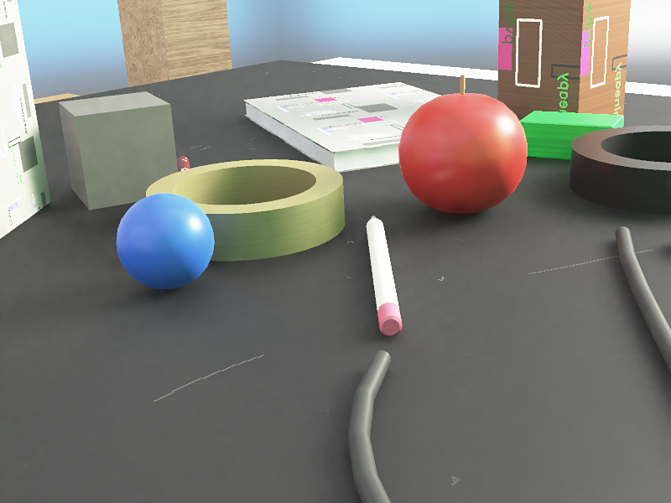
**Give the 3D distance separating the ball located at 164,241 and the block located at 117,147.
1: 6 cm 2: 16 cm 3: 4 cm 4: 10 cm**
2

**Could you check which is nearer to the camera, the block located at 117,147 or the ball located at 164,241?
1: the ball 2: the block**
1

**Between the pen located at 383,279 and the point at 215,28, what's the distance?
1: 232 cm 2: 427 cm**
1

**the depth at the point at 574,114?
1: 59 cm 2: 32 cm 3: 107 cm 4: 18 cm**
1

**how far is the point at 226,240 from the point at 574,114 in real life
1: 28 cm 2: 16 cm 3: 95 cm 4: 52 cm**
1

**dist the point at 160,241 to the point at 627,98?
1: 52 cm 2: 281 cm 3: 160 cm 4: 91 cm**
1

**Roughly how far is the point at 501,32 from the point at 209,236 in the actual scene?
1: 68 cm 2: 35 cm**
2

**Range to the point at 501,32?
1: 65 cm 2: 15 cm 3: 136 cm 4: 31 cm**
1

